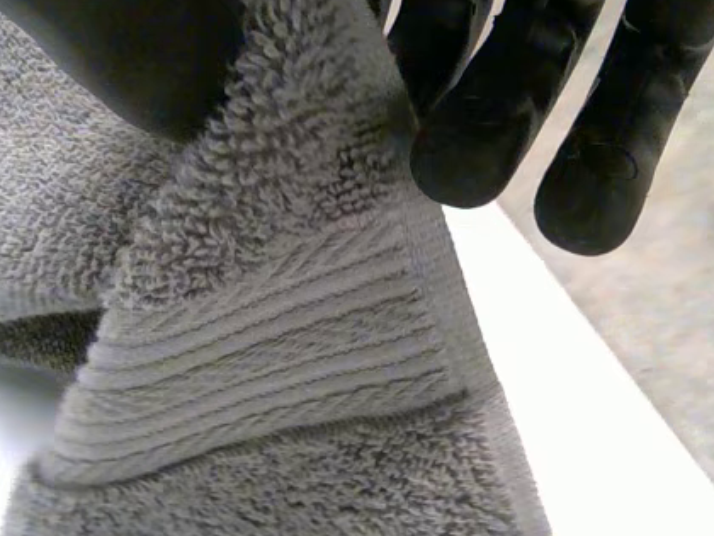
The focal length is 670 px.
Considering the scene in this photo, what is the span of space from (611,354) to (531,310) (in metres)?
0.106

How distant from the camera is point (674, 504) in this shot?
0.555 m

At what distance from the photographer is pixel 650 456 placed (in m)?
0.576

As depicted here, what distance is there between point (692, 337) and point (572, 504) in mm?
214

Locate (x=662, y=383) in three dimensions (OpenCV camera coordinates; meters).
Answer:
(0.286, 0.108, 0.620)

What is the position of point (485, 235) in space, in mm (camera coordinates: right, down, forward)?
(123, -31, 637)

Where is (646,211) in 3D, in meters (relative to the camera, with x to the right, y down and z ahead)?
(0.265, -0.051, 0.602)

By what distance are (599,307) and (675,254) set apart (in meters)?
0.089

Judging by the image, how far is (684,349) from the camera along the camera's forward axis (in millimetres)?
603

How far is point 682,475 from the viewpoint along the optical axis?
0.587 metres

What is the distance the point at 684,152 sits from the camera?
1.883ft

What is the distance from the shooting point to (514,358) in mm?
547

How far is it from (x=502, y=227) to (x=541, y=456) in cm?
25.0

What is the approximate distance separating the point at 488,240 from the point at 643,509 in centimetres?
26.5

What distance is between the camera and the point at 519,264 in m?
0.643

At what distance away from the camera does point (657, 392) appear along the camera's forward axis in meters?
0.624

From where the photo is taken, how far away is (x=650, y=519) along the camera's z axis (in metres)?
0.524

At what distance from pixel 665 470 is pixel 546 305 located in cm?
17.5
